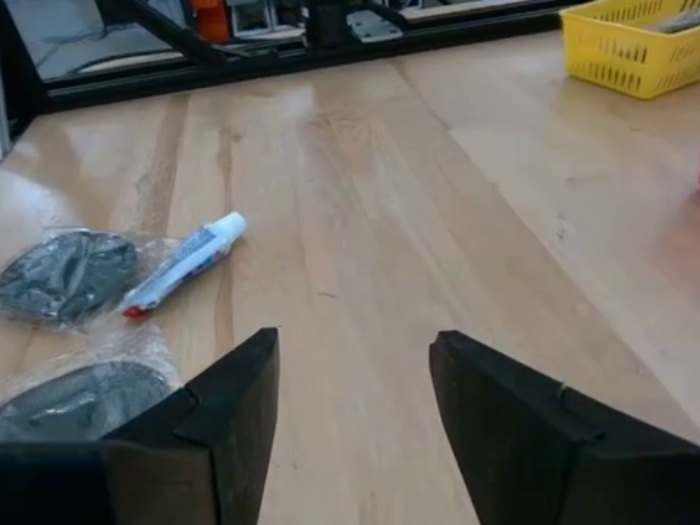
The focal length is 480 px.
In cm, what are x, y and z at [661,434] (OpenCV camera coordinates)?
(4.0, 2.2, 6.4)

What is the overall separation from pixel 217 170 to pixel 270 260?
134 millimetres

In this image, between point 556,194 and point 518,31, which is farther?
point 518,31

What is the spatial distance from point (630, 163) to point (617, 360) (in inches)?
7.35

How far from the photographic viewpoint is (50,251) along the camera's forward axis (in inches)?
11.57

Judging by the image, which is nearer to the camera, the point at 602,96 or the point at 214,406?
the point at 214,406

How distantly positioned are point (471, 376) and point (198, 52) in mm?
542

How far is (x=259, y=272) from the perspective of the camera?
28.8cm

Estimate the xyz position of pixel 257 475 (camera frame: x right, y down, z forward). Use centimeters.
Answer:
(-1.6, 3.8, 8.2)

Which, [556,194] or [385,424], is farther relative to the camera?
[556,194]

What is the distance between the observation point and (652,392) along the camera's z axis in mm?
216

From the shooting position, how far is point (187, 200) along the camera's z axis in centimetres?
35.7

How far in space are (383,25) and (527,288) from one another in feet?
1.435

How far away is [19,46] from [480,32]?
518 mm

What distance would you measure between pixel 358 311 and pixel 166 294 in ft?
0.361

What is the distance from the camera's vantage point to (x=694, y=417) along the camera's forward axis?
0.677 feet

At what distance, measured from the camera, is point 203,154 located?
0.414 metres

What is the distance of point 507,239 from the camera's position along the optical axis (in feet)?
0.978

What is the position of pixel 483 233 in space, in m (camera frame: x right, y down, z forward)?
(0.082, -0.018, 0.304)

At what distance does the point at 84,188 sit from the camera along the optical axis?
1.252 feet

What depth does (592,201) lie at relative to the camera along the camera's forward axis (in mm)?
323

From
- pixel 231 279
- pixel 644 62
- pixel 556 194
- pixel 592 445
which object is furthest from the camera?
pixel 644 62

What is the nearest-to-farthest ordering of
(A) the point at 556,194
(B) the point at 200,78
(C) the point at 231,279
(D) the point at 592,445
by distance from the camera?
1. (D) the point at 592,445
2. (C) the point at 231,279
3. (A) the point at 556,194
4. (B) the point at 200,78
